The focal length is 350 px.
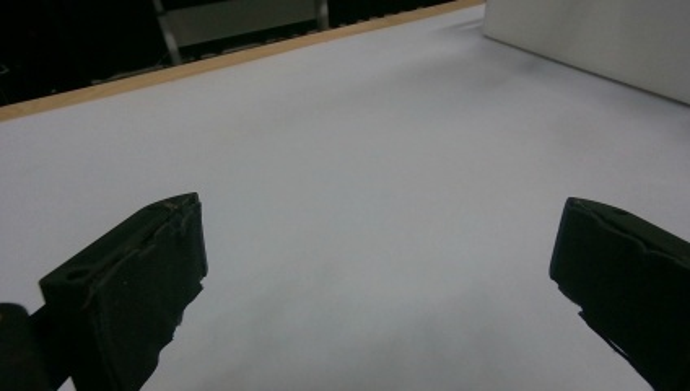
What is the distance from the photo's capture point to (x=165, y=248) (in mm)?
72

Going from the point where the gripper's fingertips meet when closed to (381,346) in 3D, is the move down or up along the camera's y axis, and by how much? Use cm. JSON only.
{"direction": "down", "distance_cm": 6.2}

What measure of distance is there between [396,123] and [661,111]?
240 mm

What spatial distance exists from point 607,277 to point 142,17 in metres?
2.231

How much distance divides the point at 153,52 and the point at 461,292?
222.3 cm

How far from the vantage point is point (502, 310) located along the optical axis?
17.6cm

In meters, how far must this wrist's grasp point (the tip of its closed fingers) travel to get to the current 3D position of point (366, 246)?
0.098

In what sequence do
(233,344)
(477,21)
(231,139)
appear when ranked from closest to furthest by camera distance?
1. (233,344)
2. (231,139)
3. (477,21)

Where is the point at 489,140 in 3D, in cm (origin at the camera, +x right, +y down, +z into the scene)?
(11.7, -4.5, 28.8)

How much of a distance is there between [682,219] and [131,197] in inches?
14.22

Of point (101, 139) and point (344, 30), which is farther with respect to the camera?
point (344, 30)

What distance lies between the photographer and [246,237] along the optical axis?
0.217 metres

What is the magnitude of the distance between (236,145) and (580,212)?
258 mm

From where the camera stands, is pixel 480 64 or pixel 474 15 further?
pixel 474 15

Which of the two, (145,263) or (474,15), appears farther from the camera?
(474,15)

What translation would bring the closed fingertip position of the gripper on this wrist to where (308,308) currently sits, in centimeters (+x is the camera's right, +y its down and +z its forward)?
(-2.8, 5.0, 6.6)

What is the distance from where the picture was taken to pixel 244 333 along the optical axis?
6.71 inches

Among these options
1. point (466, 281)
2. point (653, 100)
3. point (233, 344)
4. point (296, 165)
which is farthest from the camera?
point (653, 100)

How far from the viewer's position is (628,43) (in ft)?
1.097

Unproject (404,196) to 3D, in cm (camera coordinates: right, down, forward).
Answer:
(4.0, 0.0, 24.0)

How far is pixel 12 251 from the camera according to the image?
0.691 ft

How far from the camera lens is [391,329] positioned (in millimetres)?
170

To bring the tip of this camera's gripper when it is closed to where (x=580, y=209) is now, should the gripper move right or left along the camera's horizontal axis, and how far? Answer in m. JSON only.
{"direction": "right", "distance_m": 0.044}

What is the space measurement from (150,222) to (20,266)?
0.659 ft

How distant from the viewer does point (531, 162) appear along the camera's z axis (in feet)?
0.871

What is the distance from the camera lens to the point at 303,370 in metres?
0.157

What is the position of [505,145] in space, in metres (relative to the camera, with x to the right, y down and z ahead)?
(0.128, -0.040, 0.282)
